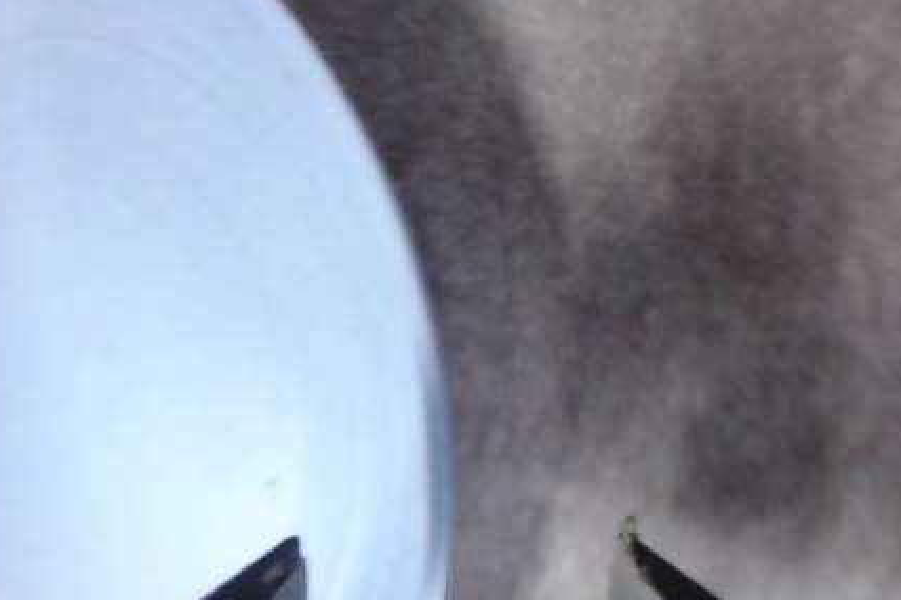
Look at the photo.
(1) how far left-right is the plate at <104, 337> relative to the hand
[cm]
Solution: left by 6.7 cm
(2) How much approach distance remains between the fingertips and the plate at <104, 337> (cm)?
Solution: 5.5 cm
